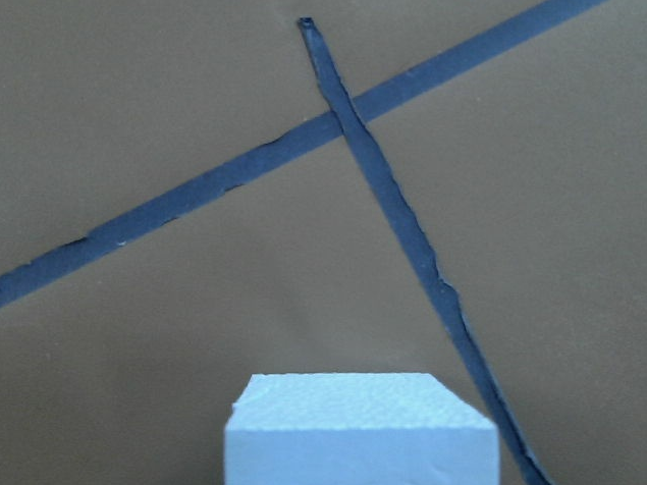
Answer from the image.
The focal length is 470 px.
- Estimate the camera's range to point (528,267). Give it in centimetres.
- The estimated depth of point (528,267) from the camera is 16.6 centimetres.
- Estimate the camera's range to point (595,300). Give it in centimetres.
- The estimated depth of point (595,300) from the camera is 16.6 centimetres.
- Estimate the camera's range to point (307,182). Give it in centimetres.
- The estimated depth of point (307,182) from the camera is 16.5 centimetres.
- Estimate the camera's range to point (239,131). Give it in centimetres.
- The estimated depth of point (239,131) from the camera is 16.5 centimetres.
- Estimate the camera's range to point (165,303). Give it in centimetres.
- The estimated depth of point (165,303) from the camera is 16.1 centimetres.
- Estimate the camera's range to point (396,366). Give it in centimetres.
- The estimated depth of point (396,366) from the camera is 16.2 centimetres.
